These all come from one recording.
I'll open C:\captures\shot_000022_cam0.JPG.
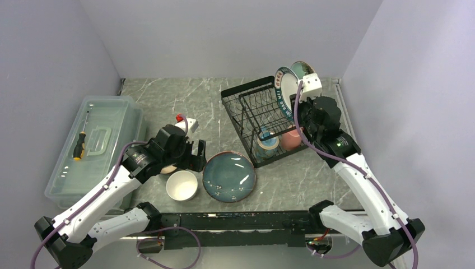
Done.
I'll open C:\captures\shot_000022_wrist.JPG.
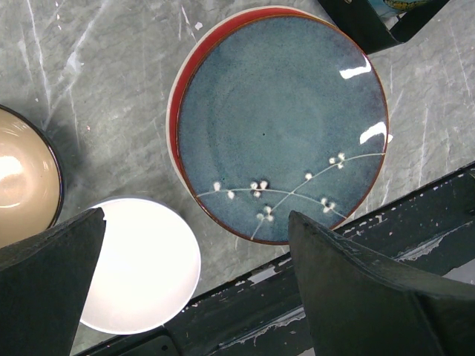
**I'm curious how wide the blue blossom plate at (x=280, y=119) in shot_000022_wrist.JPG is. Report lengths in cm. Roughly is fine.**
22

